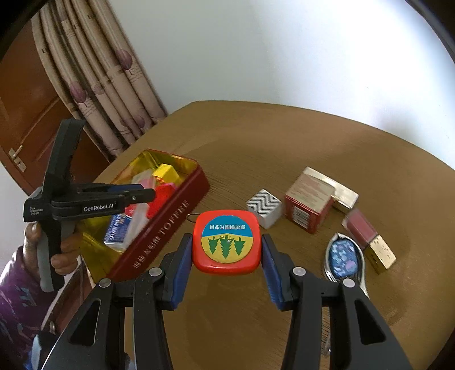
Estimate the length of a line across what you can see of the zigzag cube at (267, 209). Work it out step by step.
Physical span ≈ 4.1 cm
Endpoints: (254, 195), (277, 220)
Span in pixels = √((277 - 254)² + (220 - 195)²) = 34 px
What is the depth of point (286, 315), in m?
0.134
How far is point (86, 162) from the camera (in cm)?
77.4
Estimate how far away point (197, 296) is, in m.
0.172
